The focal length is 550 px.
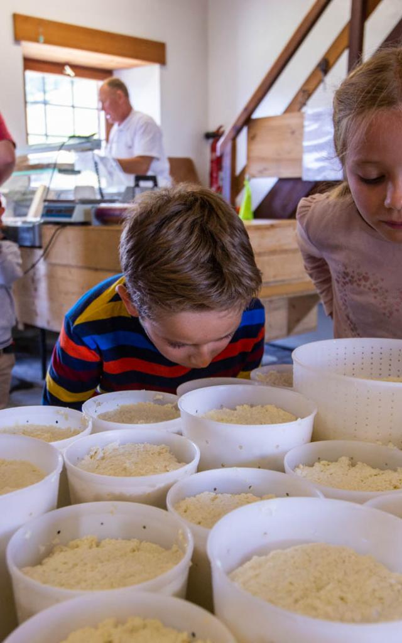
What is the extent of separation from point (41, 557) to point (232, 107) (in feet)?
19.3

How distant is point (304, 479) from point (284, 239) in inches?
93.4

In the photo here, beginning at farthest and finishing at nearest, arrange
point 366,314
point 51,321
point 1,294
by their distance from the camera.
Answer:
point 51,321 > point 1,294 > point 366,314

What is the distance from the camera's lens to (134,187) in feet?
11.1

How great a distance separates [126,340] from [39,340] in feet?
9.27

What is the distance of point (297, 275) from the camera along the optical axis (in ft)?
9.96

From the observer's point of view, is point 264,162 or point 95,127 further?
point 95,127

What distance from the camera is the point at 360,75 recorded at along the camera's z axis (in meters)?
0.98

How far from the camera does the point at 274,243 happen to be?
2877 millimetres

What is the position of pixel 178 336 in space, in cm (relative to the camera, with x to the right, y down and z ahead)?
(-4, 3, 97)

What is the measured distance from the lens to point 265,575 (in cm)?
52

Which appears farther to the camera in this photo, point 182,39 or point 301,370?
point 182,39

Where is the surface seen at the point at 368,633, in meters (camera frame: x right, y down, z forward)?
(0.12, 0.23, 0.41)

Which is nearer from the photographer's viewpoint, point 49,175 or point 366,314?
point 366,314

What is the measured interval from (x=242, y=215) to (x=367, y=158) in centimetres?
293

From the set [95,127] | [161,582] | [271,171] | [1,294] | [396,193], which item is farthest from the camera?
[95,127]

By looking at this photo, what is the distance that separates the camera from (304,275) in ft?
10.1

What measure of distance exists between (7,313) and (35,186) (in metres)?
1.35

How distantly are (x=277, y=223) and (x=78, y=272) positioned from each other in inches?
43.0

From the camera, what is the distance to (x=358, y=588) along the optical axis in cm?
50

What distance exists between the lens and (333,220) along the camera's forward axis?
4.03 ft

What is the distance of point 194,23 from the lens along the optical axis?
5.78 metres

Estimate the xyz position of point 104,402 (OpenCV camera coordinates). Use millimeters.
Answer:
(-164, 139, 944)
